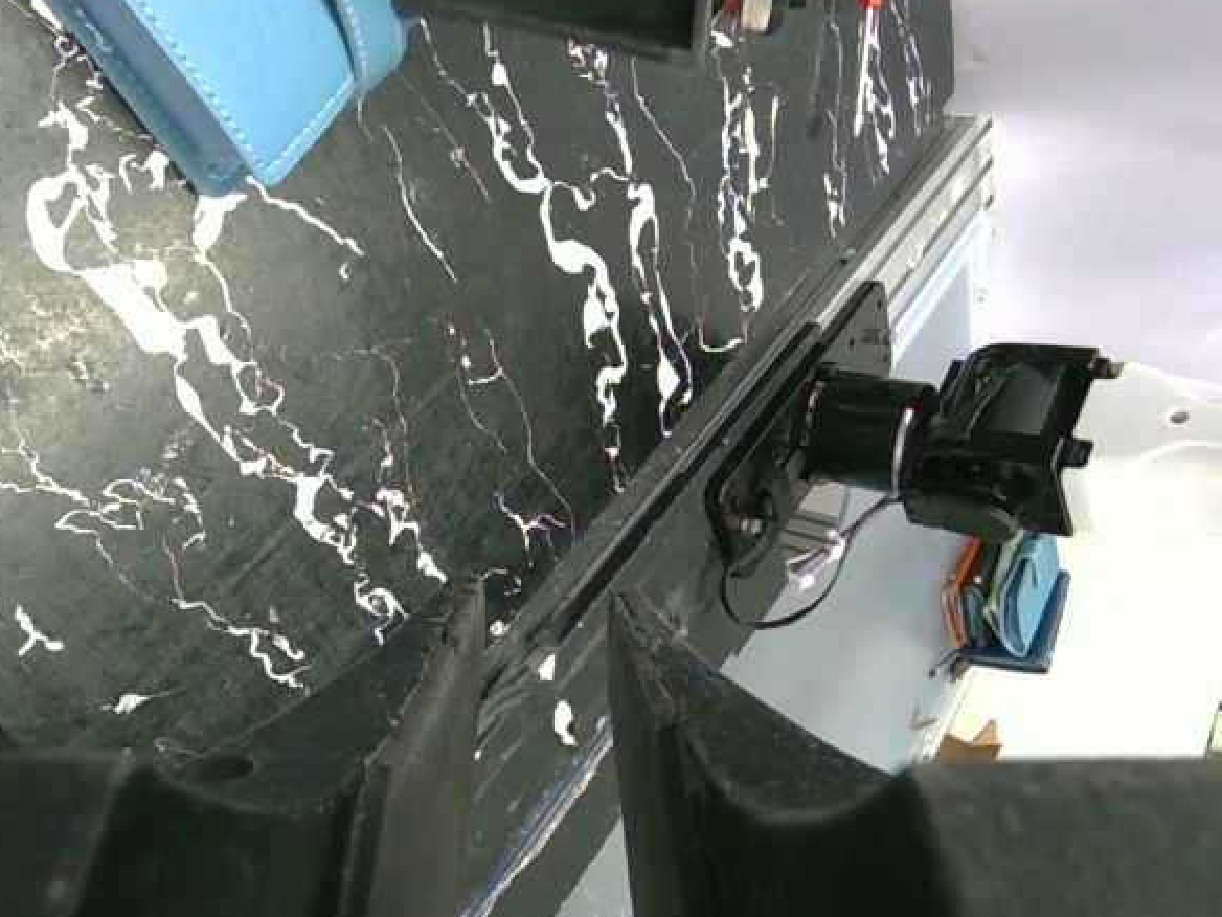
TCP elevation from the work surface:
134mm
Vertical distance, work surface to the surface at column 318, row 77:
22mm
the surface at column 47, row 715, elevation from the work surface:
0mm
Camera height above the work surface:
226mm
